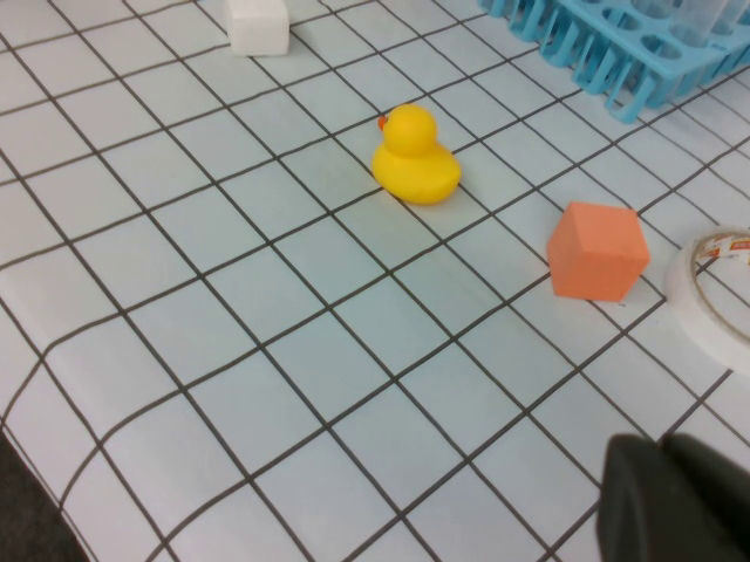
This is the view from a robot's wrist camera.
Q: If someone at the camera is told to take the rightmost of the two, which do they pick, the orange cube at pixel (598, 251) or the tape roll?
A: The tape roll.
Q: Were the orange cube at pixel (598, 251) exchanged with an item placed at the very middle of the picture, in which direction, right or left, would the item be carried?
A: Right.
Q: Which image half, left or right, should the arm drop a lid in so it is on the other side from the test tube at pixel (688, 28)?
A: Left.
